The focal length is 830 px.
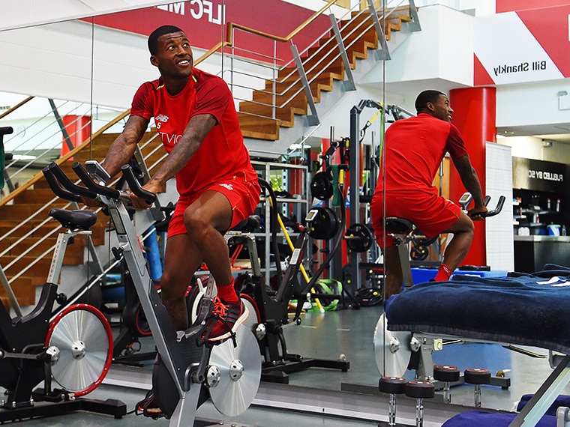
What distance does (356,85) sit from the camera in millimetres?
4441

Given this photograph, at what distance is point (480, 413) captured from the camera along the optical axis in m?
2.85

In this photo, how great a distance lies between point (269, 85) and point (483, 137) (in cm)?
153

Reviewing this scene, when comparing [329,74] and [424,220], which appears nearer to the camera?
[424,220]

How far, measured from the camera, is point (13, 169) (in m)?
6.19

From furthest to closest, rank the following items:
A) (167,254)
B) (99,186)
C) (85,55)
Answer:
(85,55)
(167,254)
(99,186)

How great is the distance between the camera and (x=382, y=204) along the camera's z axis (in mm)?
4212

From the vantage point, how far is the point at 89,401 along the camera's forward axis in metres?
4.35

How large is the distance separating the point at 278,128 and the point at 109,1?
1.63m

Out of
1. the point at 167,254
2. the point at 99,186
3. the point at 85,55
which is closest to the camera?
the point at 99,186

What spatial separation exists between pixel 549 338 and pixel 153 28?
155 inches

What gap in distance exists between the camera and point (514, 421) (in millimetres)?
2156

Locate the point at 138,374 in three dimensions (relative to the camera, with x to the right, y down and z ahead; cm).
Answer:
(-92, 101, 517)

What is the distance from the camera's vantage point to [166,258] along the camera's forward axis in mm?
3644

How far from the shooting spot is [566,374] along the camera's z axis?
215 centimetres

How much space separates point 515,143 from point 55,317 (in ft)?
8.08

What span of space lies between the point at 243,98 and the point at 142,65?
0.82 m

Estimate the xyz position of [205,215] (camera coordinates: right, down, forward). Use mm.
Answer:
(-330, 8, 3448)

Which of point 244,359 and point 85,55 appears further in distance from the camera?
point 85,55

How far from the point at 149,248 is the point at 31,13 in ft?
6.46

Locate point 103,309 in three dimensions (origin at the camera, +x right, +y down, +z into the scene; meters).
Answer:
(-1.22, 0.65, 5.55)

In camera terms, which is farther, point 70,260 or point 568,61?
point 70,260

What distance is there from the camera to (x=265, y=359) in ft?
15.9
